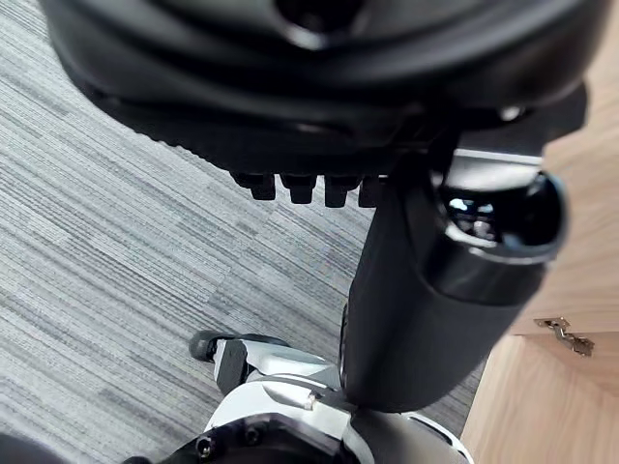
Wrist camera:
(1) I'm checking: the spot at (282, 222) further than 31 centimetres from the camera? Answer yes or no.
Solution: yes
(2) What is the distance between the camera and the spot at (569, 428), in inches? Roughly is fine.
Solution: about 23 inches
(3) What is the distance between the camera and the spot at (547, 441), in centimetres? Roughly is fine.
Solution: about 58 centimetres
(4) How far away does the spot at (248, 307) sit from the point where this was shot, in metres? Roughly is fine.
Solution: about 0.58 metres
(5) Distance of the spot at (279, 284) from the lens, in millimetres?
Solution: about 605 millimetres
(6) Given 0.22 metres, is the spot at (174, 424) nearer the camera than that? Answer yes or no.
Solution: no
